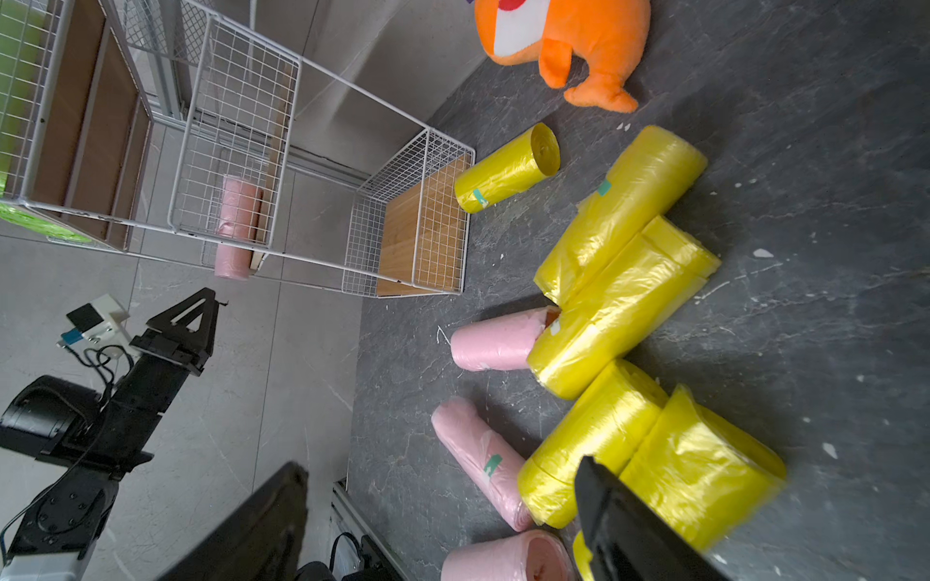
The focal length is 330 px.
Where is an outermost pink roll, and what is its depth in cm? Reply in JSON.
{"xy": [488, 461], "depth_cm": 31.3}
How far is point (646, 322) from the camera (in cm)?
22.6
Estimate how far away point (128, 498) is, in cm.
58.4
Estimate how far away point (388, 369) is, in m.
0.622
